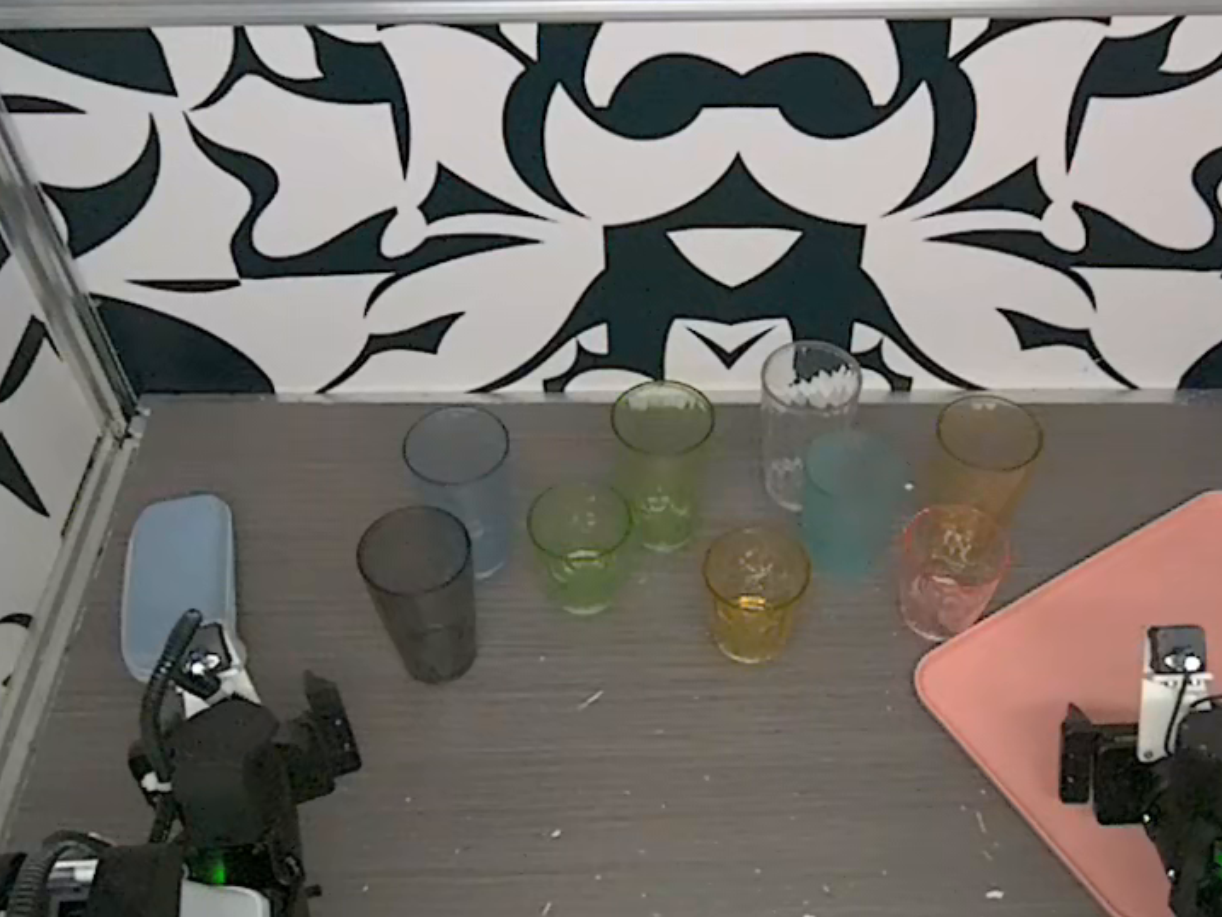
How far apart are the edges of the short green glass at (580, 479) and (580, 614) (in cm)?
12.1
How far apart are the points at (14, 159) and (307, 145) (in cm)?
23.7
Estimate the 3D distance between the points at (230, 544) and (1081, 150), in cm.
79.7
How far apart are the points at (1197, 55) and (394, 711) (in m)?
0.830
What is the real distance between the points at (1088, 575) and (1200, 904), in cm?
40.3
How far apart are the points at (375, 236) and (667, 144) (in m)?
0.274
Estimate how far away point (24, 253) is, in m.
1.113
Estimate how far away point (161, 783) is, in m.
0.718
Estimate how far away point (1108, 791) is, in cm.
89.0
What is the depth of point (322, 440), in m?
1.259
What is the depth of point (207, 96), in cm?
104.0
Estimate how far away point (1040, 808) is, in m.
0.956
